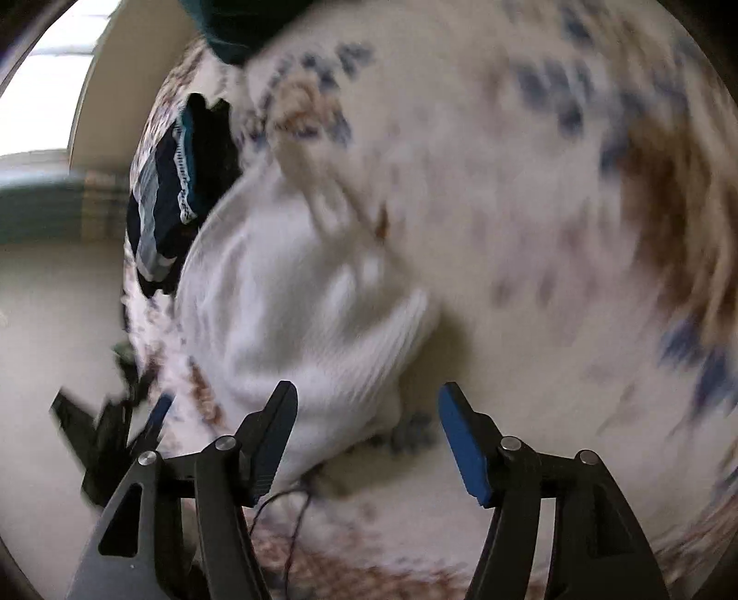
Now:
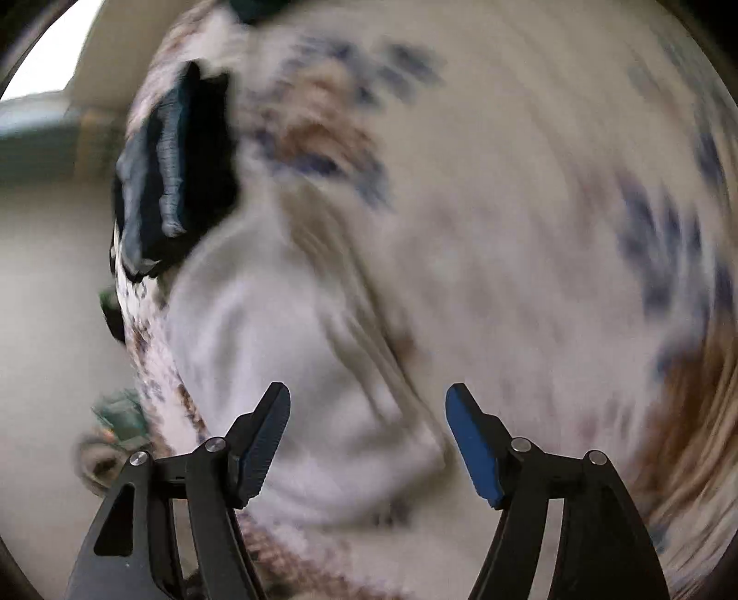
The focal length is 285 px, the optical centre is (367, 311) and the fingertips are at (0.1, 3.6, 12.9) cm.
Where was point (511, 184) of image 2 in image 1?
[434, 96]
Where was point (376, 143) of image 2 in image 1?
[339, 107]
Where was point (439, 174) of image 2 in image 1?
[384, 109]
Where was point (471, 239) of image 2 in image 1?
[415, 135]
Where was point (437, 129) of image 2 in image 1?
[376, 85]
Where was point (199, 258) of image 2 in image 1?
[211, 218]
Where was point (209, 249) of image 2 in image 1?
[217, 208]
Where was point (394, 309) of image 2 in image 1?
[370, 200]
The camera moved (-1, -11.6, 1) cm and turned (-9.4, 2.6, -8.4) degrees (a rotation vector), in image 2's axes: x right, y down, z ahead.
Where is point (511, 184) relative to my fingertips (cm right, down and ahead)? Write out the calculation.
Same point in image 1: (434, 96)
Lens distortion: too large to triangulate
Depth by eye: about 13.5 cm
Right of the camera: about 8.2 cm
Down from the camera: about -7.2 cm
From the fingertips = (right, down, depth) - fingertips = (8.2, -7.2, 13.5) - (0.1, 3.6, 12.9) = (8.1, -10.8, 0.6) cm
Would closing now pinch that exact spot? no
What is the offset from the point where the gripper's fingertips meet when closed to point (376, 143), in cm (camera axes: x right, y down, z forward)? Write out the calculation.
Same point in image 1: (339, 107)
Lens distortion: too large to triangulate
Depth by eye: about 17.3 cm
Right of the camera: about 0.6 cm
Down from the camera: about -11.7 cm
From the fingertips = (right, down, depth) - fingertips = (0.6, -11.7, 17.3) - (0.1, 3.6, 12.9) = (0.5, -15.3, 4.4) cm
Would closing now pinch that exact spot? no
